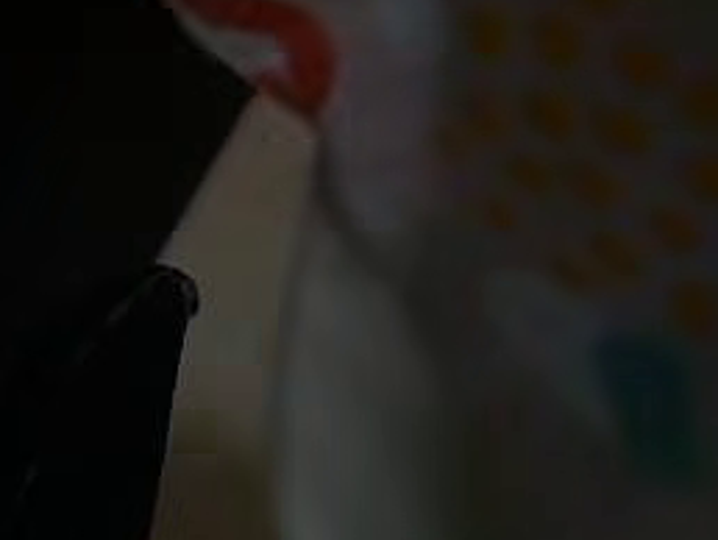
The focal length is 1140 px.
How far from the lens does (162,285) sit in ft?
0.363

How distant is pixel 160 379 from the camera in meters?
0.111

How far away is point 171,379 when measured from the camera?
0.373 ft

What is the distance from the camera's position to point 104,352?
94 millimetres
